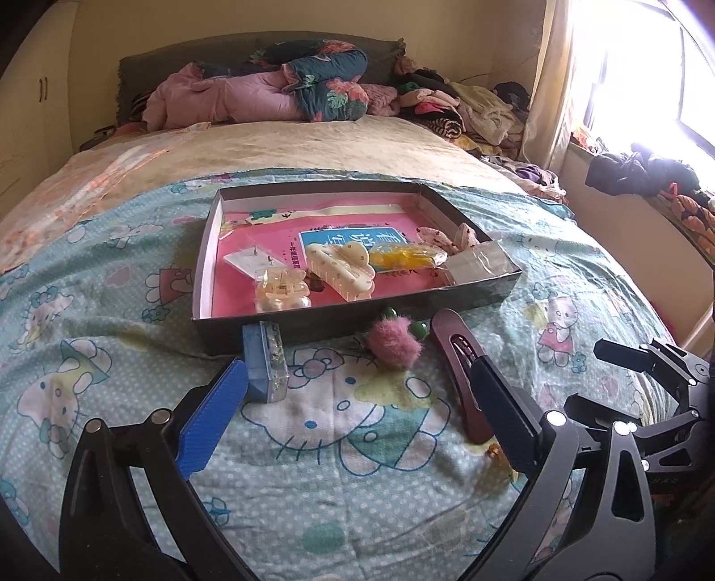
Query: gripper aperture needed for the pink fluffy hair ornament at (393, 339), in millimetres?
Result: 38 mm
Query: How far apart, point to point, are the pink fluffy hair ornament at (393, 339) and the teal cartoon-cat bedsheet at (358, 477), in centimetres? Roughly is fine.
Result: 9 cm
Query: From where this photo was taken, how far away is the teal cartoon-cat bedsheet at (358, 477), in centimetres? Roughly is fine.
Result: 13 cm
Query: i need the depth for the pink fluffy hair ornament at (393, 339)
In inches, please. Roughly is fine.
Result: 7 in
